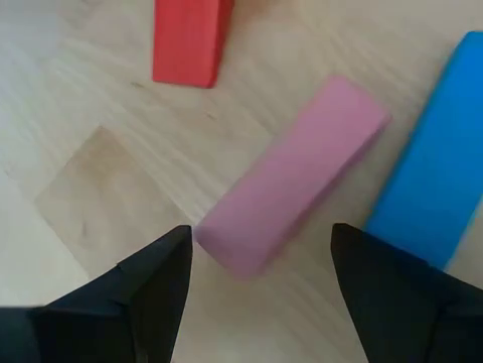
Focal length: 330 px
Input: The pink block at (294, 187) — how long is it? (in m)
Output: 0.079 metres, roughly.
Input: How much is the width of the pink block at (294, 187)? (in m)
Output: Best guess: 0.027 metres.
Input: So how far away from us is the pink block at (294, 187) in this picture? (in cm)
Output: Somewhere near 11.4 centimetres.
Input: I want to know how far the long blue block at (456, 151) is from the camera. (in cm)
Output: Roughly 10.0 centimetres.
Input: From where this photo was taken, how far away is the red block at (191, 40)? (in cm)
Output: About 13.3 centimetres.
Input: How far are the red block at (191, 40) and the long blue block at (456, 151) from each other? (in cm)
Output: Roughly 10.4 centimetres in a straight line.
